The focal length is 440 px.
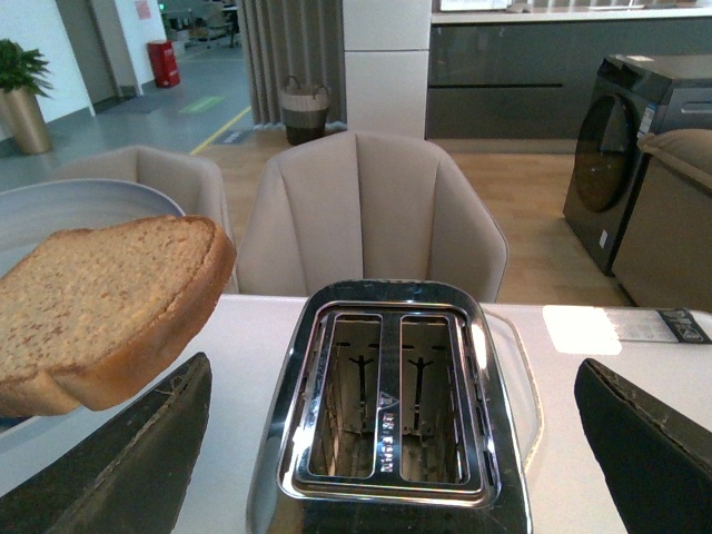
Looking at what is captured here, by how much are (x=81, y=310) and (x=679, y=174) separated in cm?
190.5

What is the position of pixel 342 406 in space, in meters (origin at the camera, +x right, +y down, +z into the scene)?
(-0.013, 0.131, 0.429)

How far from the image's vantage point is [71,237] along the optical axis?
251 millimetres

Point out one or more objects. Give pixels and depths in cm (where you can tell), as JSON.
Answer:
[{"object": "plate", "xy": [67, 205], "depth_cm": 29.8}, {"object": "power cord", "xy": [535, 389]}, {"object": "bread", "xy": [101, 306], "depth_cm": 19.3}, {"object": "toaster", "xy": [389, 413], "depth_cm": 27.6}]

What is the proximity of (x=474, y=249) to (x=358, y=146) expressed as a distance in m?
0.30

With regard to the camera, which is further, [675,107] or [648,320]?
[675,107]

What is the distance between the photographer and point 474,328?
345 mm

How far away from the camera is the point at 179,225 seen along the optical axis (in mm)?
231

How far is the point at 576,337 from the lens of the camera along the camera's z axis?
0.62 meters

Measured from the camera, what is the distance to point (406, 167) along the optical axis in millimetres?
856

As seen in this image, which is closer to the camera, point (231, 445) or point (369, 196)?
point (231, 445)

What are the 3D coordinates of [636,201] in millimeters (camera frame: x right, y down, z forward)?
(1187, -296, 1855)

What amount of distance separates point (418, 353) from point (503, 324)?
308 mm

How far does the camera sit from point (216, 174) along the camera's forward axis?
0.81 meters

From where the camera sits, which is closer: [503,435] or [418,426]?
[503,435]

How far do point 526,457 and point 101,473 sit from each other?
473 millimetres

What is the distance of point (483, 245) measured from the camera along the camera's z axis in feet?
2.71

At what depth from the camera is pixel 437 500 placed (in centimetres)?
22.8
